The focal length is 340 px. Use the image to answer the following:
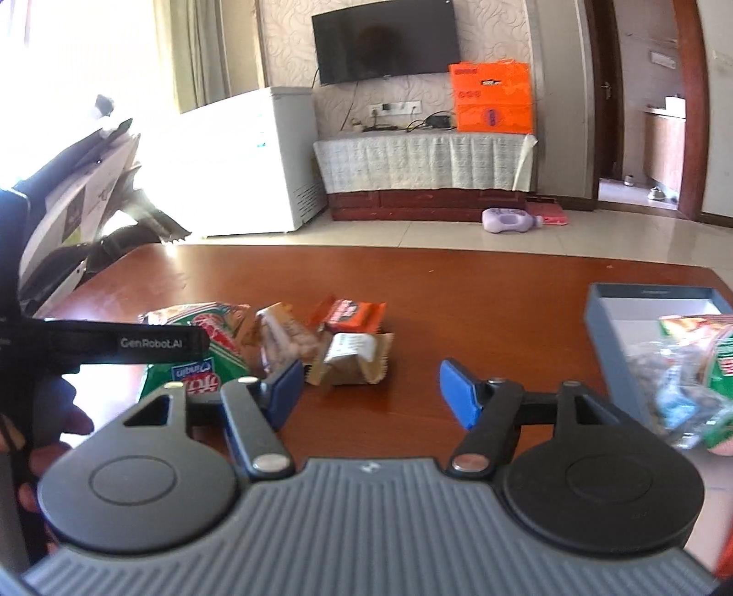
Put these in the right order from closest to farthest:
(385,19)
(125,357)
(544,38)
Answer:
(125,357)
(544,38)
(385,19)

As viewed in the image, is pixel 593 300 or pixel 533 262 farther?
pixel 533 262

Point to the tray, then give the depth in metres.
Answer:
(605, 329), 0.233 metres

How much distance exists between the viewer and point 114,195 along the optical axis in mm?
919

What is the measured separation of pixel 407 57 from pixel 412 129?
1.584 feet

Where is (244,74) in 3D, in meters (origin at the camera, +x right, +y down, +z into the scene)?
(-0.998, -1.606, 2.127)

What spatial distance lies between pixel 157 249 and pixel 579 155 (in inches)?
88.39

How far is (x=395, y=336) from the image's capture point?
0.321 meters

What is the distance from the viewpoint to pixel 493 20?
153.6 cm

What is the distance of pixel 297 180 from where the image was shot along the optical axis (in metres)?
1.929

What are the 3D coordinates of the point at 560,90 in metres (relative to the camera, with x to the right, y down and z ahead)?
(1.149, -1.177, 1.597)

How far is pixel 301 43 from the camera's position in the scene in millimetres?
1934

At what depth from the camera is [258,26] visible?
188.4 centimetres

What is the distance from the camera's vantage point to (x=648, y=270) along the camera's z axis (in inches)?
14.04

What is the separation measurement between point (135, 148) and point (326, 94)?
4.831ft

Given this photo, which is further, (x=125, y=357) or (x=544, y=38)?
(x=544, y=38)

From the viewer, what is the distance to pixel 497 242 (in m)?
1.577

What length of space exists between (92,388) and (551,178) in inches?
92.04
